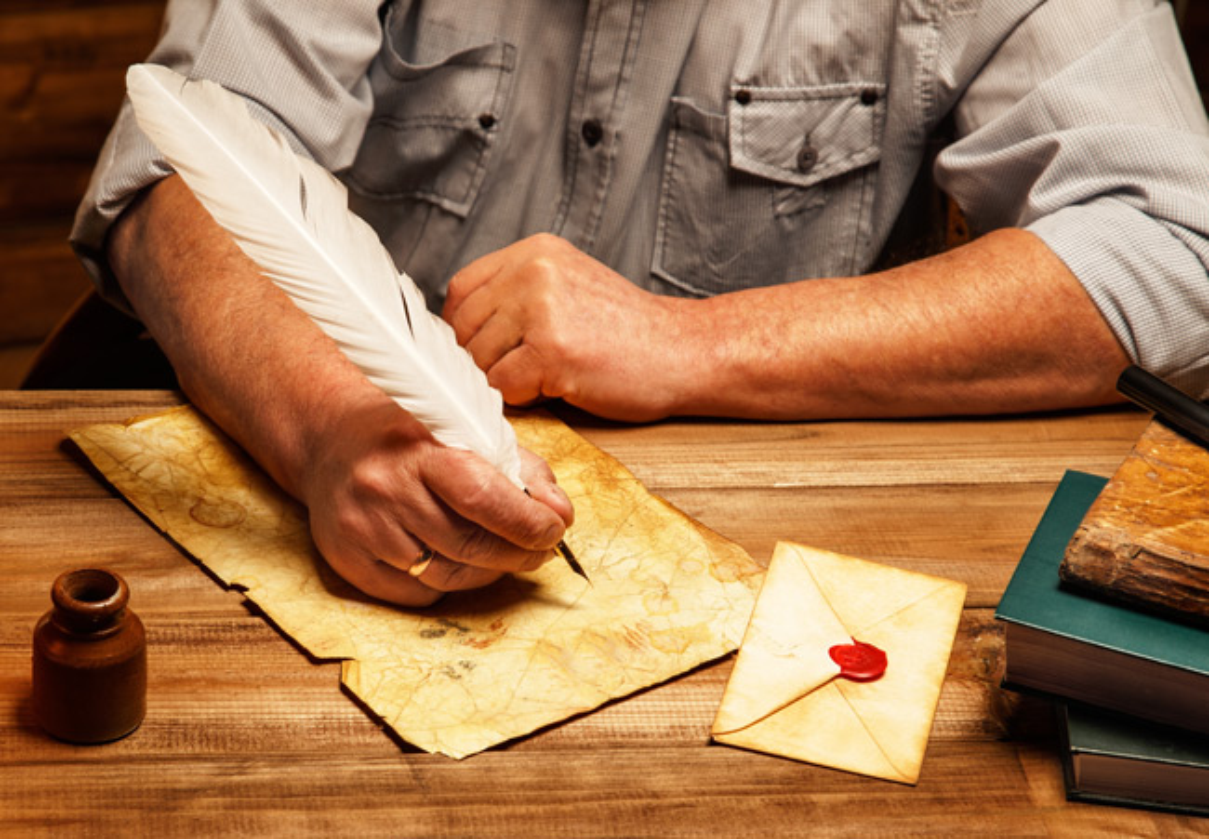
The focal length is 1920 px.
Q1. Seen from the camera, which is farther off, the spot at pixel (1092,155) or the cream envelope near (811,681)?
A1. the spot at pixel (1092,155)

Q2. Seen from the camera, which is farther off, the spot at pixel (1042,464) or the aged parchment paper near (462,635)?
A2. the spot at pixel (1042,464)

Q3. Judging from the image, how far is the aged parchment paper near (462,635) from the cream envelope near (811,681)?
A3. 18.8 cm

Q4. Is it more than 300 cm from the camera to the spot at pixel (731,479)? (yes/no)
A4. no

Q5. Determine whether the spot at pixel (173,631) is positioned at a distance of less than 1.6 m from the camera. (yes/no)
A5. yes

